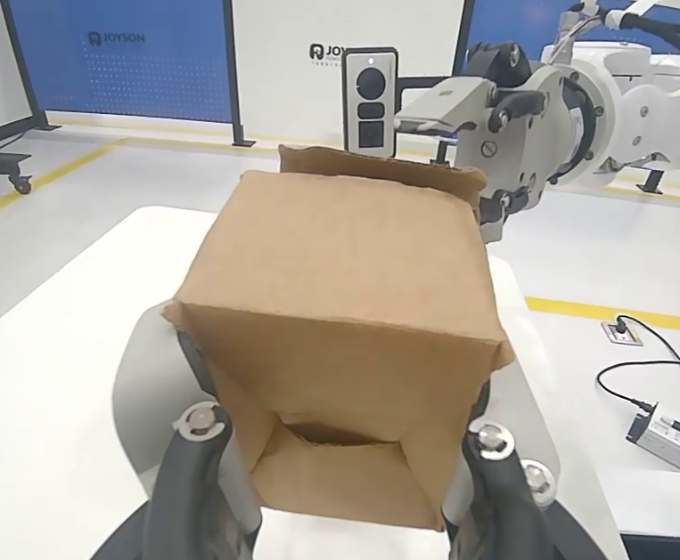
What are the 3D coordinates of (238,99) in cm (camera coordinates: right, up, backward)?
(-69.1, 122.4, -305.6)

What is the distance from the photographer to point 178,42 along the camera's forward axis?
2.911 meters

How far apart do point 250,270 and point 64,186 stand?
2.780 metres

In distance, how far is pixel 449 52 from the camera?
275.4 centimetres

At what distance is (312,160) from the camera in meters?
0.142

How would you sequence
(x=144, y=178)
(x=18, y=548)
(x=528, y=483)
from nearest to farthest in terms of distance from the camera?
(x=528, y=483) < (x=18, y=548) < (x=144, y=178)

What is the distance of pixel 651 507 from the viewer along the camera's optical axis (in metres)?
0.570

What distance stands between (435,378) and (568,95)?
0.748ft

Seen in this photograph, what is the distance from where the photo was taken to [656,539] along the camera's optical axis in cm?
52.0

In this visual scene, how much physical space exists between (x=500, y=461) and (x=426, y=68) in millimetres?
3102

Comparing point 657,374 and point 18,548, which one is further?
point 657,374

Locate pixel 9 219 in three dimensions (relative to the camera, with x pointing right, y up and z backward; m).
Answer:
(-1.557, 0.289, -2.023)

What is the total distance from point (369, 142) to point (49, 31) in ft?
11.989

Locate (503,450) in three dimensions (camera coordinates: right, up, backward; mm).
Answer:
(34, -35, -84)

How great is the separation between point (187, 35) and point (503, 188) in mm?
3240

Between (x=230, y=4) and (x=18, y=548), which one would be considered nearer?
(x=18, y=548)

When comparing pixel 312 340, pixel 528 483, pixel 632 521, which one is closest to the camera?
pixel 528 483

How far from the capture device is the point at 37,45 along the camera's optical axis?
300.6 cm

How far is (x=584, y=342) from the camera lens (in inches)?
59.06

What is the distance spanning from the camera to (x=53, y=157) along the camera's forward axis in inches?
109.62

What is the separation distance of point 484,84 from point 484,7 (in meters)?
2.961

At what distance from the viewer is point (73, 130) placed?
330.0 cm

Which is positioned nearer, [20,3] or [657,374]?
[657,374]
